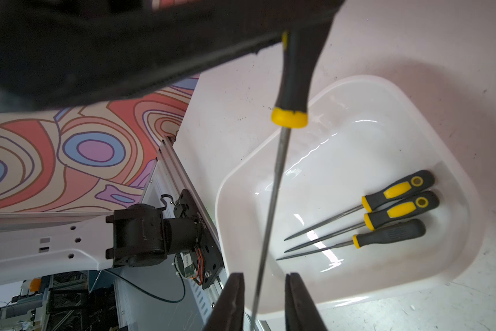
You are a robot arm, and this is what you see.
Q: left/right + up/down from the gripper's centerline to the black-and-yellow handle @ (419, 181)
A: 0.134 metres right / 0.004 metres up
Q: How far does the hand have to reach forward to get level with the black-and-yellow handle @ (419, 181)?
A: 0.091 metres
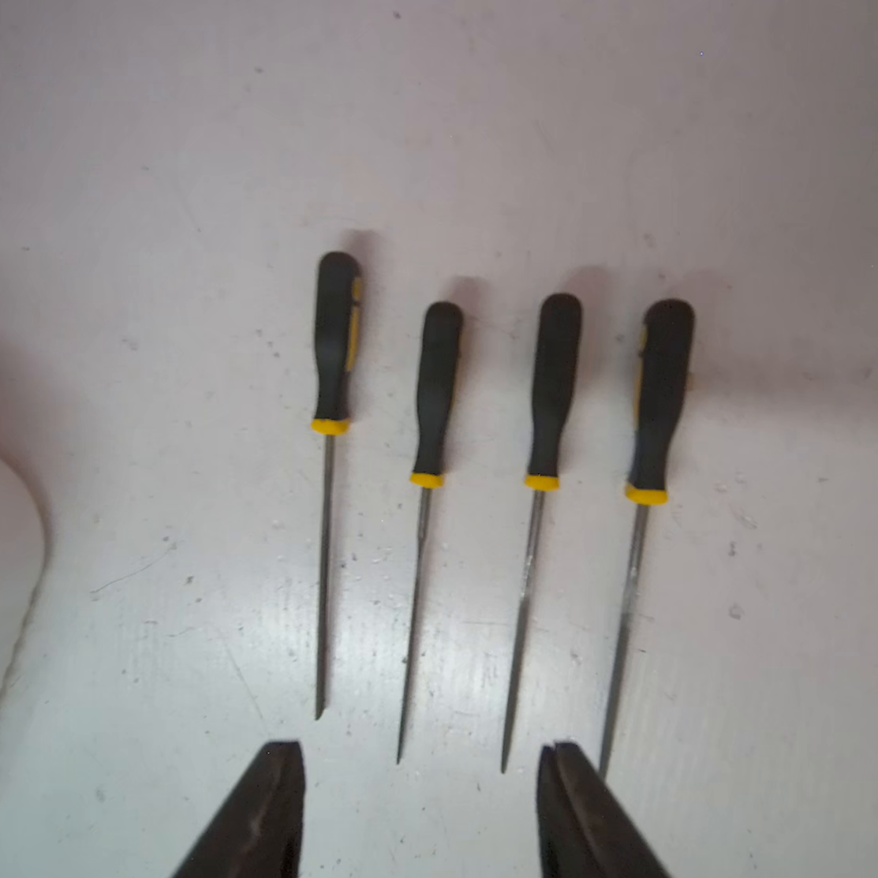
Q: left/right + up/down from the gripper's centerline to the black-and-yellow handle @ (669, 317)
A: 0.073 metres right / 0.054 metres up
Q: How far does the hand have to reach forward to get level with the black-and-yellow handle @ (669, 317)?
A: 0.106 metres
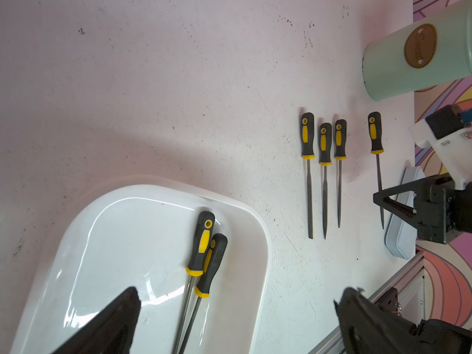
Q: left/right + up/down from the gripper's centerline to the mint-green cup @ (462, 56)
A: 0.318 metres right / 0.106 metres up
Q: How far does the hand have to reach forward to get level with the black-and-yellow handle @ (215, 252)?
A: 0.097 metres
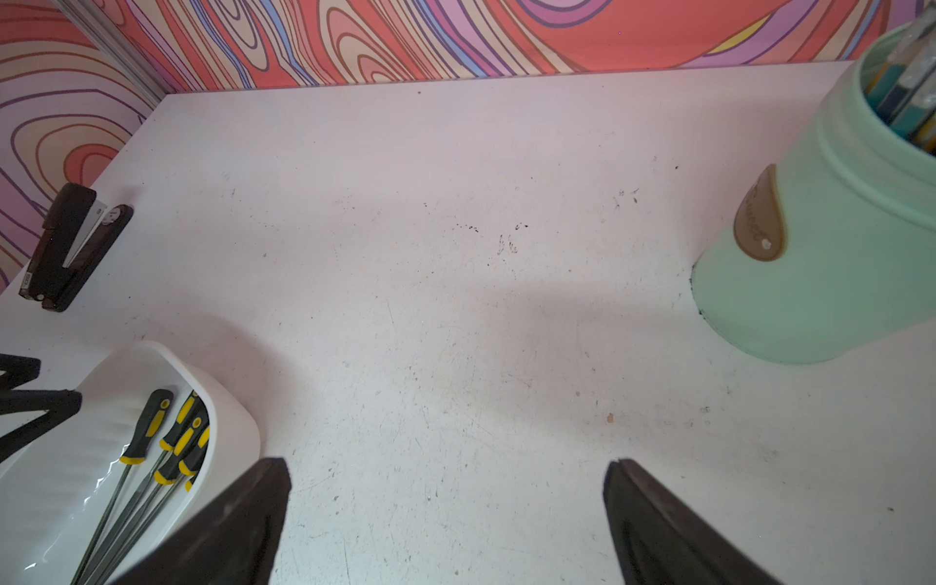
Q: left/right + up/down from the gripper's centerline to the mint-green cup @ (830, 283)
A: 0.191 metres right / 0.017 metres up
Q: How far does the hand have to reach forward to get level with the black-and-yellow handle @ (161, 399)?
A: 0.181 metres
